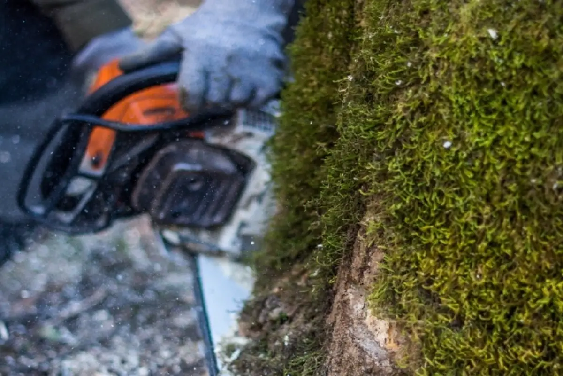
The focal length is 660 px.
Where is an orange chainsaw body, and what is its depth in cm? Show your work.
Position in the image: (130, 113)
Edges: (86, 149), (174, 83)
Apparent span = √((174 − 86)² + (149 − 83)²) = 110 px
Actual span ≈ 15.6 cm
Depth = focal length × actual span ÷ apparent span = 660 × 15.6 ÷ 110 = 93.6 cm
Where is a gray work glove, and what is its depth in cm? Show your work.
Position in the image: (106, 50)
Edges: (71, 67), (137, 36)
Apparent span = √((137 − 71)² + (67 − 36)²) = 73 px
Actual span ≈ 10.3 cm
Depth = focal length × actual span ÷ apparent span = 660 × 10.3 ÷ 73 = 93.1 cm
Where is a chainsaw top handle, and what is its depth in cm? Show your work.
Position in the image: (132, 88)
Edges: (64, 115), (233, 112)
Apparent span = √((233 − 64)² + (115 − 112)²) = 169 px
Actual span ≈ 24.0 cm
Depth = focal length × actual span ÷ apparent span = 660 × 24.0 ÷ 169 = 93.7 cm
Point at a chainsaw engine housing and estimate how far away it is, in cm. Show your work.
Position in the image: (154, 165)
Edges: (36, 154), (268, 176)
Apparent span = √((268 − 36)² + (176 − 154)²) = 233 px
Actual span ≈ 33.6 cm
Depth = focal length × actual span ÷ apparent span = 660 × 33.6 ÷ 233 = 95.2 cm
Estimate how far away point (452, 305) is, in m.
0.625
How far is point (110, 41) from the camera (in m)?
0.930
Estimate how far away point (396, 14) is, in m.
0.652
